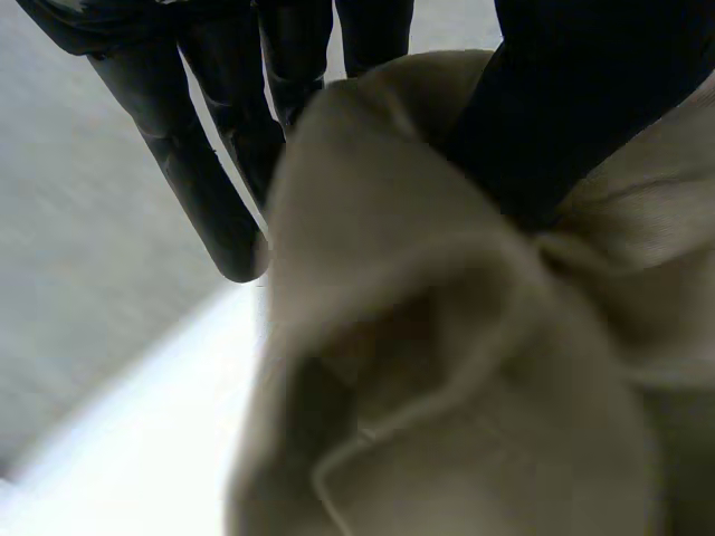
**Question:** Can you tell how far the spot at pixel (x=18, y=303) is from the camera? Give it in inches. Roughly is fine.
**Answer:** I'd say 22 in.

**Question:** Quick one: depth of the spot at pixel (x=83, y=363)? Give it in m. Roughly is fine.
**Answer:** 0.60 m or so.

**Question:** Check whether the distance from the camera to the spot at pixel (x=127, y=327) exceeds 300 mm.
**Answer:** Yep

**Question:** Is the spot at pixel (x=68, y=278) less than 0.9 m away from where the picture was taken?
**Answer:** Yep

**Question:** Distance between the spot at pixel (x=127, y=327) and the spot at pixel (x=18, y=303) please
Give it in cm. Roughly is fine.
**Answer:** ~13 cm

